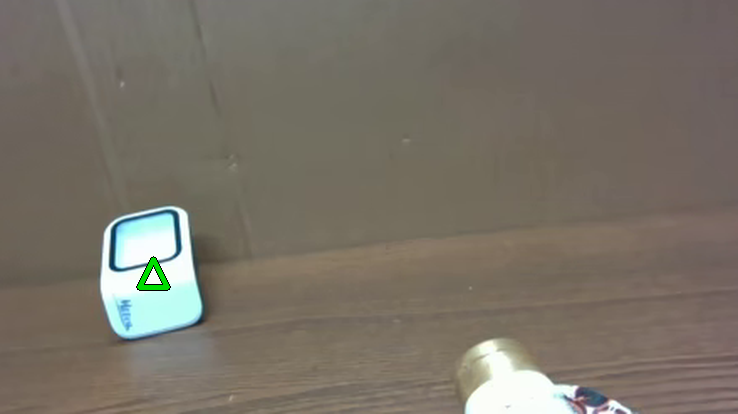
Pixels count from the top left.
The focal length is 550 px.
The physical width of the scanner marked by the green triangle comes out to 9.1 centimeters.
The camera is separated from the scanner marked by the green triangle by 51.1 centimeters.
